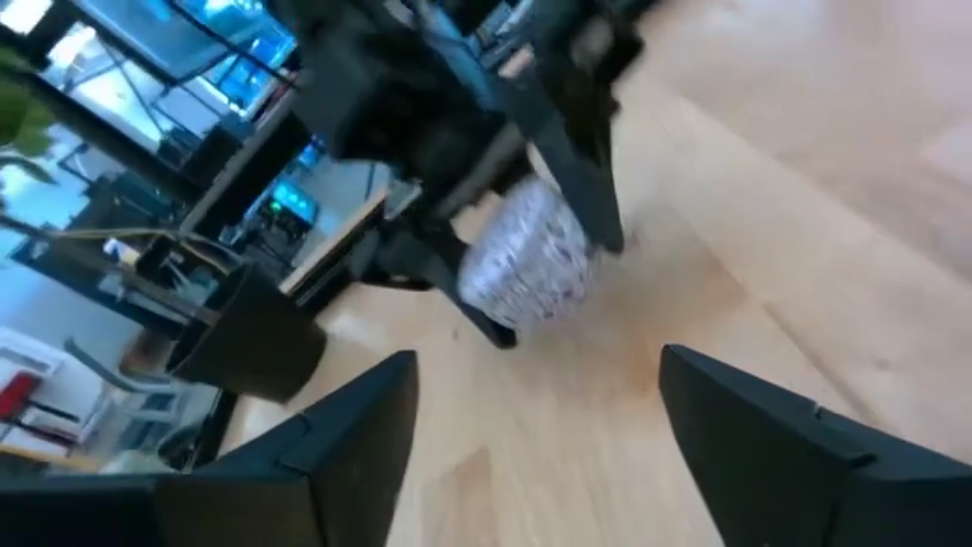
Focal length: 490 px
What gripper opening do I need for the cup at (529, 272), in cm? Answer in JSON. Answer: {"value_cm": 5.5}
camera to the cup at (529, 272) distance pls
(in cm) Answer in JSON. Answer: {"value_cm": 20.7}
